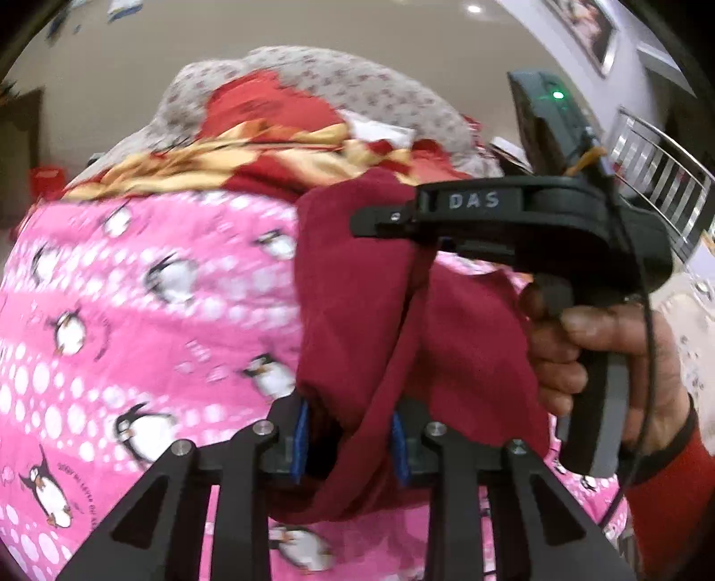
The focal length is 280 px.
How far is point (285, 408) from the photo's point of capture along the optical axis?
94mm

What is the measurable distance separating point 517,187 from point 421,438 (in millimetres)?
90

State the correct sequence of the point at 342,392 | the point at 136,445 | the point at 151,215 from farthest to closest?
the point at 151,215
the point at 136,445
the point at 342,392

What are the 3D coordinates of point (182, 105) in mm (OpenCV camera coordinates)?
(-481, -588, 534)

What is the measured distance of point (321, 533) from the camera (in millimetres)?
143

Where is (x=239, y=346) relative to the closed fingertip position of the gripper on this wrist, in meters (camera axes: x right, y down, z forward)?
(-0.090, 0.000, 0.090)

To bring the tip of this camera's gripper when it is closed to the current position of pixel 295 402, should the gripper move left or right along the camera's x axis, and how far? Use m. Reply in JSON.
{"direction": "left", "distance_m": 0.019}

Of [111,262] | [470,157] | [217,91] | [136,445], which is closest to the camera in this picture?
[136,445]

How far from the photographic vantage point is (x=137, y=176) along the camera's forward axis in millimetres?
291

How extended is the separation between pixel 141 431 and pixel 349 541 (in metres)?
0.17

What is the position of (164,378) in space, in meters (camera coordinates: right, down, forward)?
(-0.141, 0.057, 0.174)

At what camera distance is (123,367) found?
0.518 ft

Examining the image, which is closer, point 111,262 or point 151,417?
point 151,417

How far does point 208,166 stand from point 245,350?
0.772ft

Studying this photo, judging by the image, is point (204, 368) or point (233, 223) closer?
point (204, 368)

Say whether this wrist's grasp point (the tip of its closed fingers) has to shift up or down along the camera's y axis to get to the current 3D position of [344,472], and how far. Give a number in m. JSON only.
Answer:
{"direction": "down", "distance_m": 0.027}

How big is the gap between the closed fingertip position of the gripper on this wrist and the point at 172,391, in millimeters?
142

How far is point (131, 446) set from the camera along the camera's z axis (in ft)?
0.42

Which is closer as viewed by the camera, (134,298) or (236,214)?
(134,298)

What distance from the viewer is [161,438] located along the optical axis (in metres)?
0.15

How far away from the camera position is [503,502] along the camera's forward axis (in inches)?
2.14

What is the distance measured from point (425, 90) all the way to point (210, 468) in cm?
111.3

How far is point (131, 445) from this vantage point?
0.13m

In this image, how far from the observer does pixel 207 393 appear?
0.19 meters

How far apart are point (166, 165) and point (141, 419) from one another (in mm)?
328

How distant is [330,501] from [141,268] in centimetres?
24.4

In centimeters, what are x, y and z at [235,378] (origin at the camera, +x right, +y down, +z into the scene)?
(-8.9, 5.9, 20.5)
